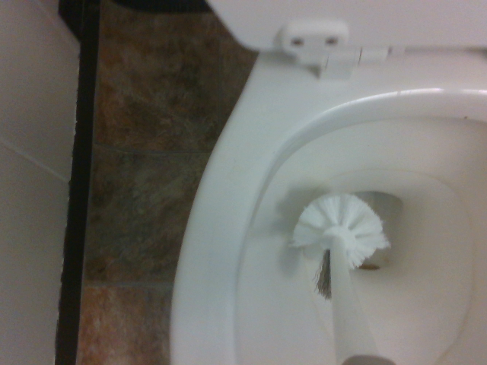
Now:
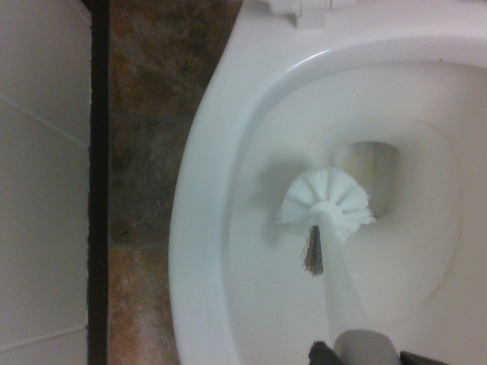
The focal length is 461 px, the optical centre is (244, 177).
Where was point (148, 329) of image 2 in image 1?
out of view
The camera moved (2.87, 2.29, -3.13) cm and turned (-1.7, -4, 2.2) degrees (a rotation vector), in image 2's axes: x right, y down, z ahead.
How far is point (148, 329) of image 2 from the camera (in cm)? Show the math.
Match in image 1: out of view, so can't triangulate
Depth by eye ≈ 66.2 cm
